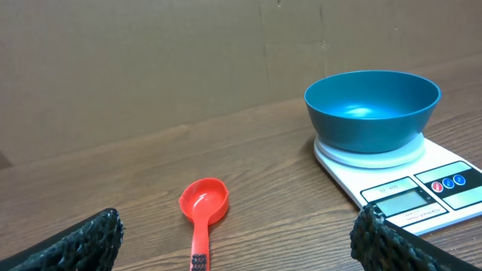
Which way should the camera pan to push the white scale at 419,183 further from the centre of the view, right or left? Left
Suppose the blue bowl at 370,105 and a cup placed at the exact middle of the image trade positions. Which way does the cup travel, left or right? Right
